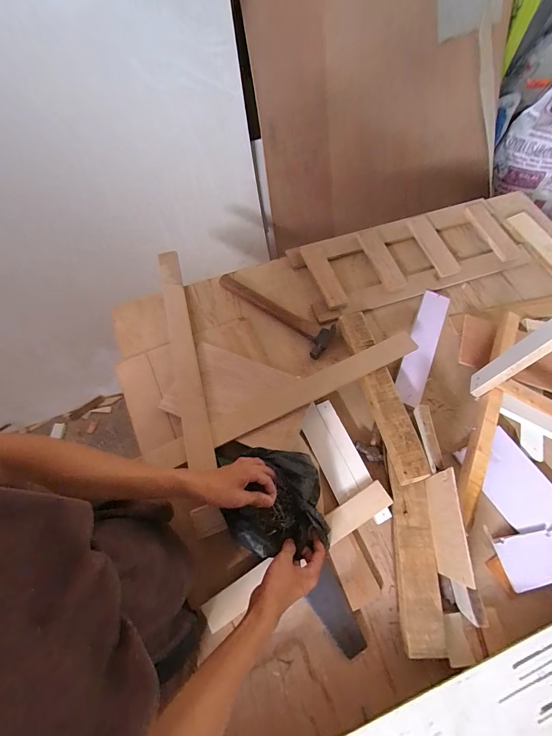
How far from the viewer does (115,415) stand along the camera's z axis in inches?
57.07

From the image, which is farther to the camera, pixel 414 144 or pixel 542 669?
pixel 414 144

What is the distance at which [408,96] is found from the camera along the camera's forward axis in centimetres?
136.1

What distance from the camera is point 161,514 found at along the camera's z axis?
0.499 meters

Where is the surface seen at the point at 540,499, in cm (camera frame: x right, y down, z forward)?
(50.3, 25.1, 62.8)

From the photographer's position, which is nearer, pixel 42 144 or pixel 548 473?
pixel 548 473

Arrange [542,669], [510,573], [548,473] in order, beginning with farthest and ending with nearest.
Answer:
[548,473] → [510,573] → [542,669]

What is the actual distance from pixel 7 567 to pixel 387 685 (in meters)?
0.577

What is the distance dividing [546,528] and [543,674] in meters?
0.217

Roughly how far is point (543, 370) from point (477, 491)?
395mm

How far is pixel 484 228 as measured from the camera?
0.901 metres

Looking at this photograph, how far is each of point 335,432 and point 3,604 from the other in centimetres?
52.6

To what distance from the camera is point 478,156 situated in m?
1.442

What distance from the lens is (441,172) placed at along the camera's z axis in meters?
1.502

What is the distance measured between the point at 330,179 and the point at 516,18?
40.25 inches

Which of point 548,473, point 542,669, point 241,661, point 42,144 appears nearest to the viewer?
point 241,661

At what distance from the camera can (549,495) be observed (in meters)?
0.629

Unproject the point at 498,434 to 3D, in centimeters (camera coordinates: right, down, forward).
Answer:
(45.7, 13.6, 67.6)

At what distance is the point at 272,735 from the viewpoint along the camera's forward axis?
48.9 cm

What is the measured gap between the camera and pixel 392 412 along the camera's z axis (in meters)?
0.629

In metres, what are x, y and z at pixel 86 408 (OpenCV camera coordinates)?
(-0.824, 0.177, 1.435)

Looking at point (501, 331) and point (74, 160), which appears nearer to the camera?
point (501, 331)

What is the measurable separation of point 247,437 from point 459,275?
0.671 metres
